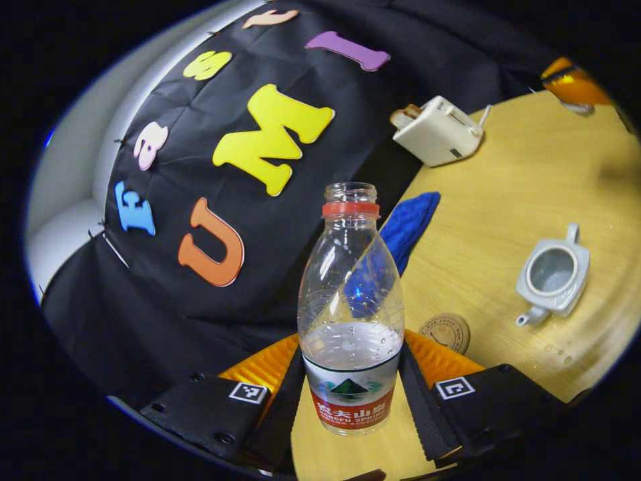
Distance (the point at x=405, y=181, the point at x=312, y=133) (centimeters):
33
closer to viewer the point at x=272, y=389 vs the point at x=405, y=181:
point at x=272, y=389
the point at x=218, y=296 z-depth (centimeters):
71
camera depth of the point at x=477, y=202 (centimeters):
31
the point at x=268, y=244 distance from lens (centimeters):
66
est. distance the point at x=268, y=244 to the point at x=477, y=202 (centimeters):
58
